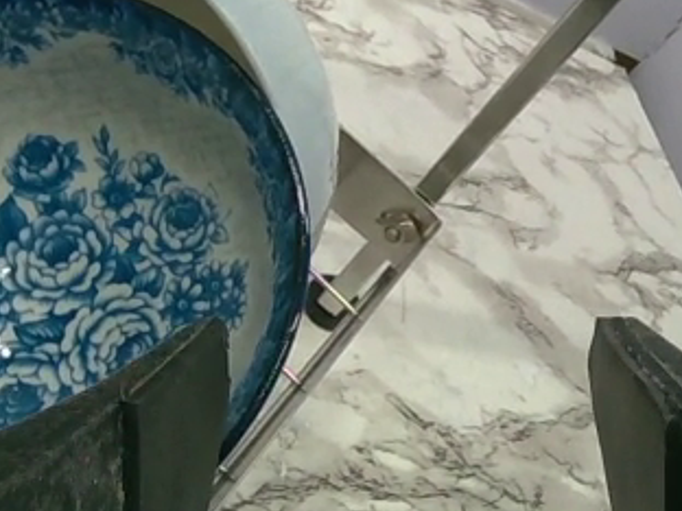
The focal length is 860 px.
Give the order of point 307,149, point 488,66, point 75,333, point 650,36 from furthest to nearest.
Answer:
point 650,36 > point 488,66 > point 75,333 > point 307,149

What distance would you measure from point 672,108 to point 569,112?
159 millimetres

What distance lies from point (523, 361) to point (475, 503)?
8.6 cm

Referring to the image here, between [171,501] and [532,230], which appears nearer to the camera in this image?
[171,501]

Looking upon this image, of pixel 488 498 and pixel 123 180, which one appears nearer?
pixel 123 180

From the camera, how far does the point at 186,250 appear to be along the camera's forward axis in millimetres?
207

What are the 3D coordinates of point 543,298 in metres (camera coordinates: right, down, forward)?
(0.103, 0.022, 0.432)

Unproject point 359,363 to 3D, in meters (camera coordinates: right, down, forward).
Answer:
(0.008, 0.042, 0.342)

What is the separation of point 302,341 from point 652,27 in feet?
1.69

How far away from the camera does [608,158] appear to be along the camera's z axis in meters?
0.57

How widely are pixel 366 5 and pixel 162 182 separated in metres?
0.33

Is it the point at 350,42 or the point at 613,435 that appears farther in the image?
the point at 350,42

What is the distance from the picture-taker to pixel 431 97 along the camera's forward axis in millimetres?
489

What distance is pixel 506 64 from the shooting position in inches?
22.17

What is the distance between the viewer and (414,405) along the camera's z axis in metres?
0.34

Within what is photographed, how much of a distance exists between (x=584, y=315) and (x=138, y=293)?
0.29 meters

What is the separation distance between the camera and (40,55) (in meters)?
0.20

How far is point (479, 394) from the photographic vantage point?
0.37 meters

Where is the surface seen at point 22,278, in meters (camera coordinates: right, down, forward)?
(-0.074, 0.005, 0.213)

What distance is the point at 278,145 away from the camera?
17.6 cm

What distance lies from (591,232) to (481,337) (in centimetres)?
14.4

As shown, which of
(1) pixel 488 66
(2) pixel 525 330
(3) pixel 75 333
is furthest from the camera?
(1) pixel 488 66

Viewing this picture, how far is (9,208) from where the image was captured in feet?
0.70
